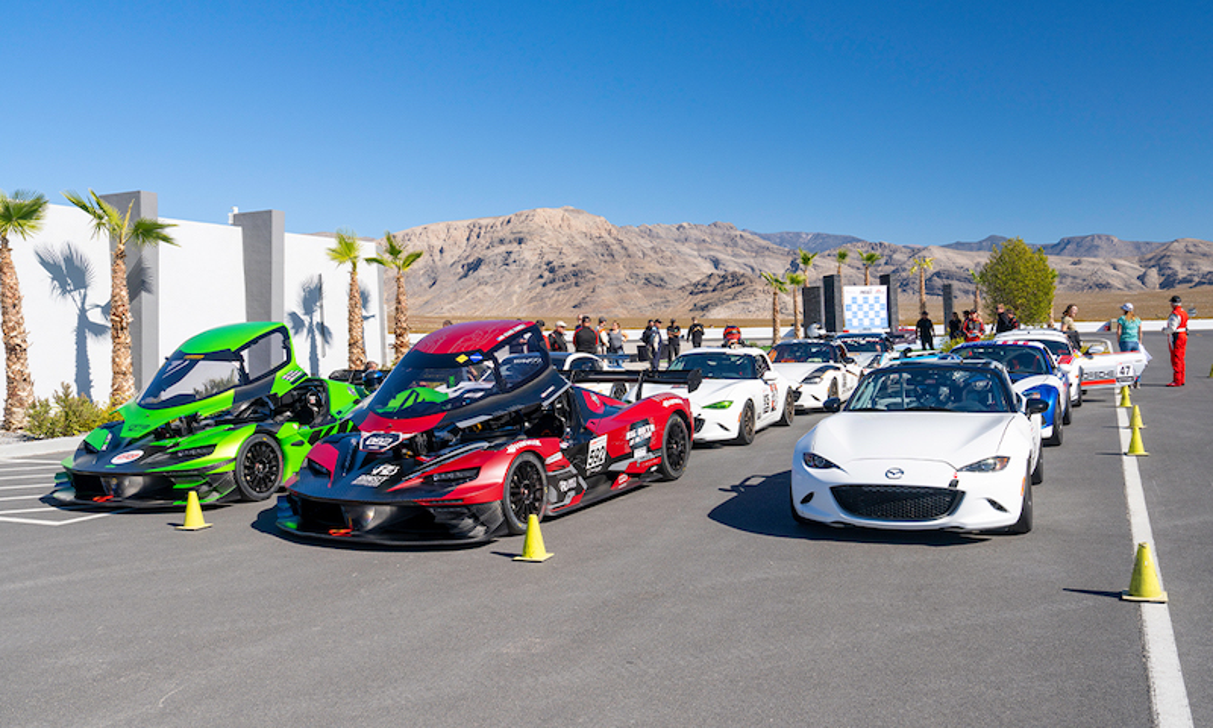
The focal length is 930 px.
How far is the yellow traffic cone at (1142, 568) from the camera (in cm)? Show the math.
Edge pixels: (1144, 541), (1144, 602)
Actual size ≈ 36.4 cm
Apparent size = 602 − 541 = 61 px
Distance = focal length × actual size / apparent size = 930 × 36.4 / 61 = 555.0 cm
